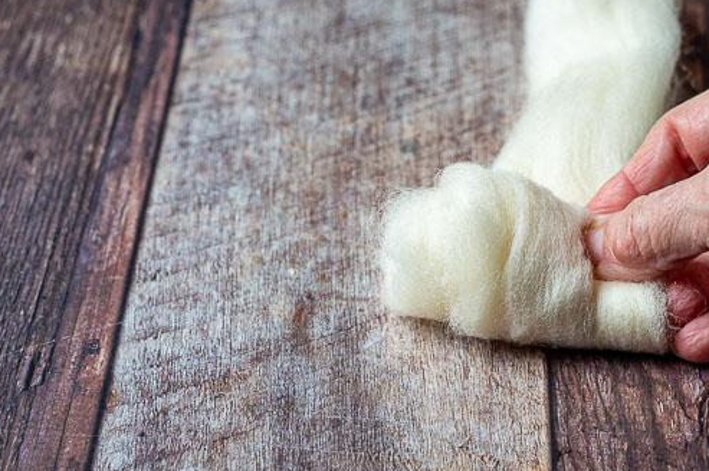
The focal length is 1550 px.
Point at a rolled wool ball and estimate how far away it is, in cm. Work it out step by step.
Position in the image: (509, 266)
Opposite edges: (386, 217), (668, 329)
Apparent span = √((668 − 386)² + (329 − 217)²) = 303 px
Actual span ≈ 10.0 cm
Distance from the camera = focal length × actual span ÷ apparent span = 1550 × 10.0 ÷ 303 = 51.2 cm
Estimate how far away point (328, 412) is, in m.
0.513
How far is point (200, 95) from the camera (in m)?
0.619
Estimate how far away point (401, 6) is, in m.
0.656
